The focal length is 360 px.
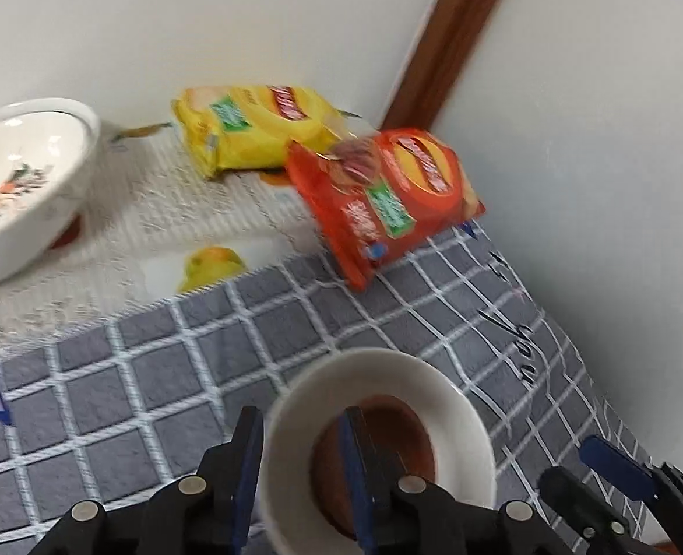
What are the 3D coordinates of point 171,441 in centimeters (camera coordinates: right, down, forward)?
(-8.9, 8.5, 15.9)

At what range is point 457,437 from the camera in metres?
0.171

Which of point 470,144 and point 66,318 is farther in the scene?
point 470,144

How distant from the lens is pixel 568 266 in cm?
42.4

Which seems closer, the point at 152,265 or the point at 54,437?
the point at 54,437

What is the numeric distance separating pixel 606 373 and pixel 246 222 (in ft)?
1.646

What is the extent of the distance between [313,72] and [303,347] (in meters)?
0.362

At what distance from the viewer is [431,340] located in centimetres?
25.8

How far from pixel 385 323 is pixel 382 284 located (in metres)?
0.041

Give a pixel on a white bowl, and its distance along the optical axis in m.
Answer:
[453,394], 0.177 m

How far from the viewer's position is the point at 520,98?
0.403 meters

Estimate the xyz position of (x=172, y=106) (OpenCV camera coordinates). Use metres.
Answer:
(-0.160, -0.176, 0.300)

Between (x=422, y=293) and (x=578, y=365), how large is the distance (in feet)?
0.664

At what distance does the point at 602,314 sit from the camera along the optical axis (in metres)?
0.392

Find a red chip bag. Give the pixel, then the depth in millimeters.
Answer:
[388,195], 272 millimeters

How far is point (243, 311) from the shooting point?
0.220 metres

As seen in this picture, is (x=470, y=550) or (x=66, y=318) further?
(x=66, y=318)

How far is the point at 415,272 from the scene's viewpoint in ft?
1.019

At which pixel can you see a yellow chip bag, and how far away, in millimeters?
(254,125), 284 millimeters

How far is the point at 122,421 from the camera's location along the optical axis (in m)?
0.154
